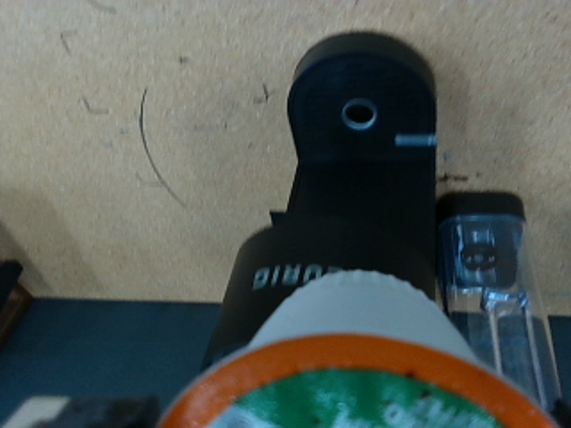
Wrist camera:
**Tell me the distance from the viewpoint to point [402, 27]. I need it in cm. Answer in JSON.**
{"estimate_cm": 41}

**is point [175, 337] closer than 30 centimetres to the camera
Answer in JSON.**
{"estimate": false}

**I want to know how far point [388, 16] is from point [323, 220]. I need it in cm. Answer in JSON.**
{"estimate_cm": 20}

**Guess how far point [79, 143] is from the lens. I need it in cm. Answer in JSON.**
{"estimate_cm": 57}

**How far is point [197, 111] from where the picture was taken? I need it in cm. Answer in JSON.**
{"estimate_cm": 51}

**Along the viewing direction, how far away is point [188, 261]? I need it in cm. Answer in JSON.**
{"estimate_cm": 69}

